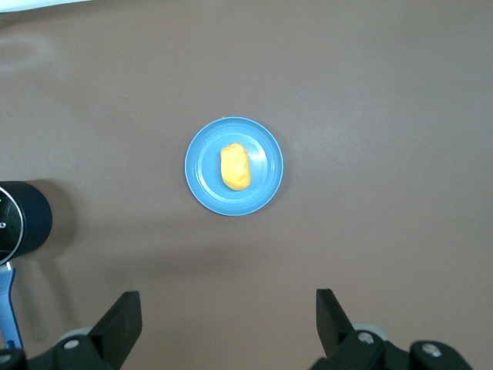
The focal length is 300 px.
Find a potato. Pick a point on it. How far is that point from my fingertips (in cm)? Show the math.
Where the fingertips would meet: at (228, 294), depth ≈ 16.4 cm
Potato: at (236, 166), depth ≈ 57.4 cm
Forward = object depth − fingertip depth = 57.4 − 16.4 = 41.0 cm
Right of the fingertips ≈ -1.3 cm
Down from the fingertips ≈ -9.7 cm
Total distance = √(forward² + right² + down²) = √(41.0² + (-1.3)² + (-9.7)²) = 42.2 cm
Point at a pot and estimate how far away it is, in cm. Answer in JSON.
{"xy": [24, 220], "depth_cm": 55.6}
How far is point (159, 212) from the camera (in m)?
0.63
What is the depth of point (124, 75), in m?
0.62
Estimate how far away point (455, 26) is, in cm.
58.3
